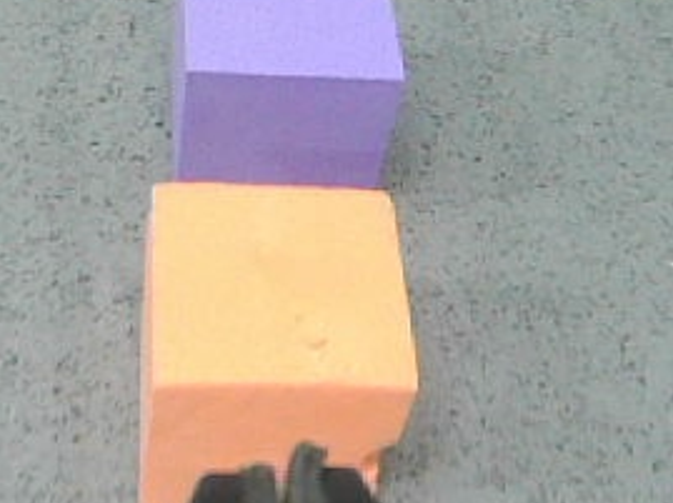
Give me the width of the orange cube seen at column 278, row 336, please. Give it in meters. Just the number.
0.06
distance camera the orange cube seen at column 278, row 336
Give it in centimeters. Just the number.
28
